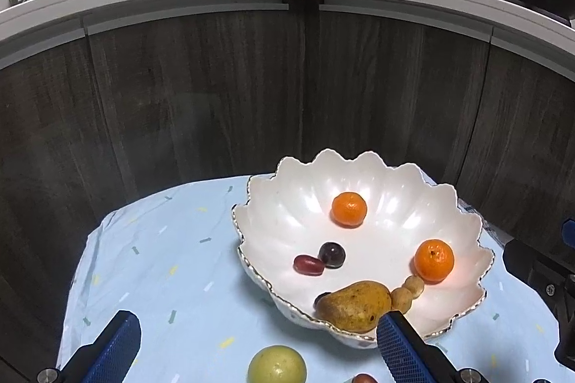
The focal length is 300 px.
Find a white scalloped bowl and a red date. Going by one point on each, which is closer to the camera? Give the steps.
White scalloped bowl: pixel (285, 221), depth ≈ 37.1 cm
Red date: pixel (304, 264), depth ≈ 31.3 cm
Compare the depths: 31.3 < 37.1
Closer to the camera: red date
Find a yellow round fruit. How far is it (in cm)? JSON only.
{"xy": [277, 368], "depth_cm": 20.7}
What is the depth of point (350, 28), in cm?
46.9
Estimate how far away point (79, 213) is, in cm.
42.5
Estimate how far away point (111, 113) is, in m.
0.39
